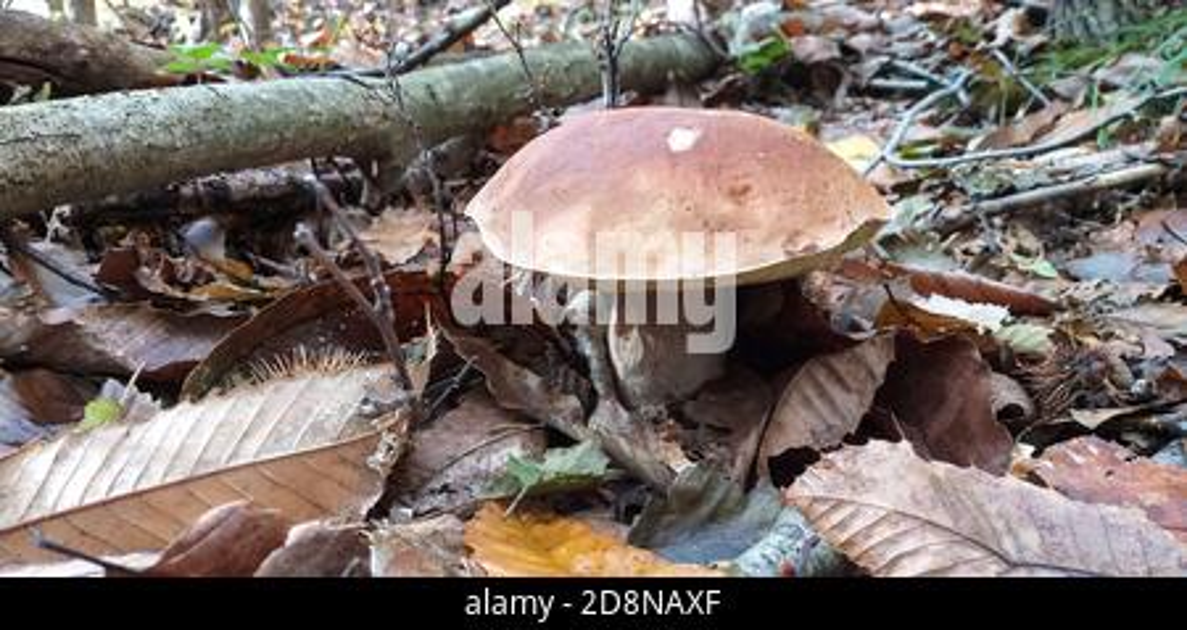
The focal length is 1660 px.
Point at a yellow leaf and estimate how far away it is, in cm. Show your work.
Location: (560, 549)
Edges: (465, 536), (721, 573)
Span in the image = √((721 - 465)² + (573 - 536)²) = 259 px
Actual span ≈ 7.2 cm
Distance = focal length · actual span / span in the image = 1660 · 7.2 / 259 = 46.1 cm
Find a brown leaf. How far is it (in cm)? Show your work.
Location: (315, 325)
Edges: (185, 380), (447, 286)
Span in the image = √((447 - 185)² + (380 - 286)²) = 278 px
Actual span ≈ 9.7 cm
Distance = focal length · actual span / span in the image = 1660 · 9.7 / 278 = 57.9 cm
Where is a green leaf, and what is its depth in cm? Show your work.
Location: (552, 473)
Edges: (486, 488), (608, 459)
Span in the image = √((608 - 486)² + (488 - 459)²) = 125 px
Actual span ≈ 3.7 cm
Distance = focal length · actual span / span in the image = 1660 · 3.7 / 125 = 49.1 cm
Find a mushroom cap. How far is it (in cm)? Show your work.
Location: (673, 199)
Edges: (473, 199), (884, 204)
Span in the image = √((884 - 473)² + (204 - 199)²) = 411 px
Actual span ≈ 12.5 cm
Distance = focal length · actual span / span in the image = 1660 · 12.5 / 411 = 50.5 cm
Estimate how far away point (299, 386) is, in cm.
48.9
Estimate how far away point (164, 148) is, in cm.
66.7
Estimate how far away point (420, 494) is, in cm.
49.6
